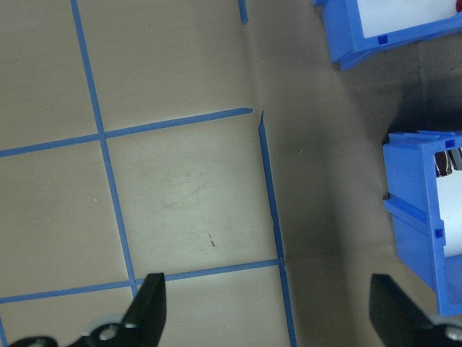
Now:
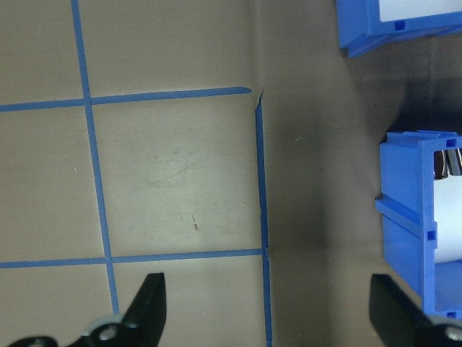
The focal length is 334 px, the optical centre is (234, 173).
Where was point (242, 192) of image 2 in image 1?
[254, 206]
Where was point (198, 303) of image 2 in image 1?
[222, 317]
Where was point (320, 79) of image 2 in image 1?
[317, 93]
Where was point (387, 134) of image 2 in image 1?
[389, 135]
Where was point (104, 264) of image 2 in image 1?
[128, 287]
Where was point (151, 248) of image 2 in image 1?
[172, 268]
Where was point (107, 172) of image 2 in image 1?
[125, 199]
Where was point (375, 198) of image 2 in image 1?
[383, 198]
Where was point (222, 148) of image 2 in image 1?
[231, 166]
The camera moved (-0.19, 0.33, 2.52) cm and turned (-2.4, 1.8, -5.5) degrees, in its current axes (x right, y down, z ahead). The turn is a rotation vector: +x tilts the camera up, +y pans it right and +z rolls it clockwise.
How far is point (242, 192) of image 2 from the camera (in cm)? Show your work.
In image 1: (254, 206)
Lens distortion: small
With the camera's turn undone = (254, 206) rotated by (2.4, -1.8, 5.5) degrees = (241, 193)
Shift in x = 241 − 242 = -1 px, too small to triangulate
Estimated depth ≈ 49.1 cm
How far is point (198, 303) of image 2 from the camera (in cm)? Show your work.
In image 1: (222, 317)
Lens distortion: small
With the camera's turn undone = (222, 317) rotated by (2.4, -1.8, 5.5) degrees = (199, 299)
Shift in y = 299 − 303 = -4 px, too small to triangulate
Estimated depth ≈ 52.3 cm
